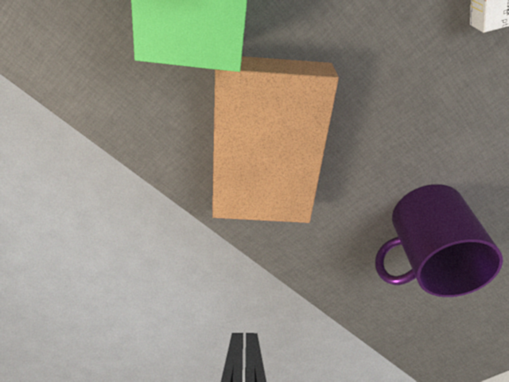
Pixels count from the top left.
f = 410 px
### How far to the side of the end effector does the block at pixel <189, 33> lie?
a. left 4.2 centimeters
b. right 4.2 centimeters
a

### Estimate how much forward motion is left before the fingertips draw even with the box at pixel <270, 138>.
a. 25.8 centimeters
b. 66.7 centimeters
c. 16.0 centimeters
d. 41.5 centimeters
a

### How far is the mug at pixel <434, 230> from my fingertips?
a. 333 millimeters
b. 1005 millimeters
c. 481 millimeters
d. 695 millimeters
a

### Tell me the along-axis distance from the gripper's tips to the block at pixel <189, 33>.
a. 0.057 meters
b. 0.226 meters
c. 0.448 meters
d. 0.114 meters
b

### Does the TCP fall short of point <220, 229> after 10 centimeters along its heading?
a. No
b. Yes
b

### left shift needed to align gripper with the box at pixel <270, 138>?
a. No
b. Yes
a

